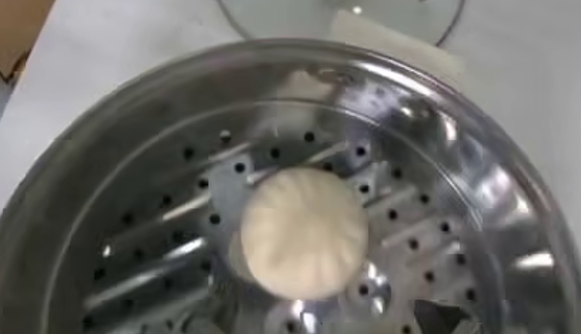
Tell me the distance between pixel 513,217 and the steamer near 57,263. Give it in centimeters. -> 25.9 cm
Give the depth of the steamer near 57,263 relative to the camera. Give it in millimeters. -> 270 mm
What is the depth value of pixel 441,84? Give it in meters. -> 0.244 m
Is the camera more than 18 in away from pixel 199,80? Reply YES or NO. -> NO
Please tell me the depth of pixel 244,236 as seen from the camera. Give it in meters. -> 0.267 m
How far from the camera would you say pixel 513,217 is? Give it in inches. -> 9.9 in
